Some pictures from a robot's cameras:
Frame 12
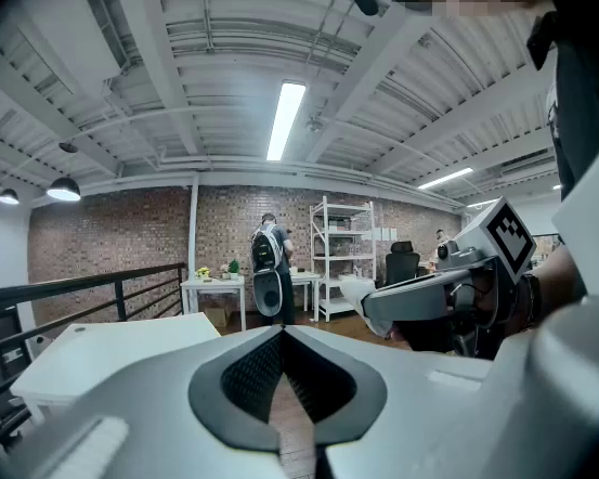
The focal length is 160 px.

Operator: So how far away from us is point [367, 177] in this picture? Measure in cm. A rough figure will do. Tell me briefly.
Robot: Somewhere near 318 cm.
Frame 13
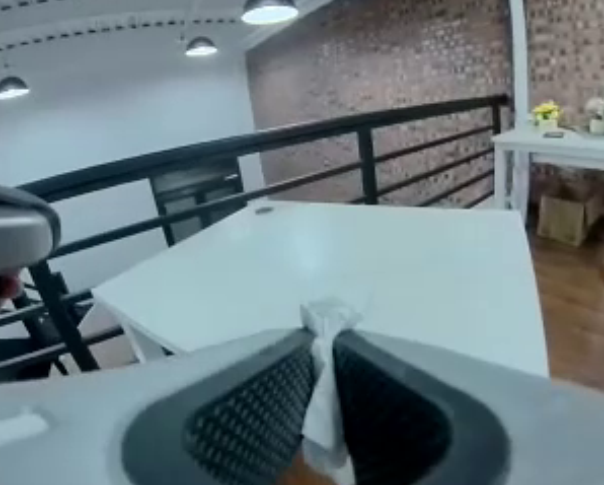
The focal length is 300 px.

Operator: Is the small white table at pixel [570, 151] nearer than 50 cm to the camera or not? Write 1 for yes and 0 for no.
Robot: 0
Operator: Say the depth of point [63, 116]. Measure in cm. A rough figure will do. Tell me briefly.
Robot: The camera is 408 cm from point [63, 116].
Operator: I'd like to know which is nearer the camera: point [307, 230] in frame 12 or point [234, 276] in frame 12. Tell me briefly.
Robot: That's point [234, 276] in frame 12.
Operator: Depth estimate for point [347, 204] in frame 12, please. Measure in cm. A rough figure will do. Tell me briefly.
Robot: Estimated at 345 cm.
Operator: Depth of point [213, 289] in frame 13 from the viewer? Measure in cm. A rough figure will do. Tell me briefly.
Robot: Depth: 59 cm.
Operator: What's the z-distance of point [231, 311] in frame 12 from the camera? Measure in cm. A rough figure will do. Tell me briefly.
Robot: It's 233 cm away.
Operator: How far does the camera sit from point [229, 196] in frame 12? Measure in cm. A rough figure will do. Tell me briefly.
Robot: Close to 271 cm.
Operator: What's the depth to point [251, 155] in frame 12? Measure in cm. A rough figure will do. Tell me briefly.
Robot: About 285 cm from the camera.
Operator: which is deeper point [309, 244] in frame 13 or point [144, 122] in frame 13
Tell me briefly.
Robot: Point [144, 122] in frame 13 is deeper.
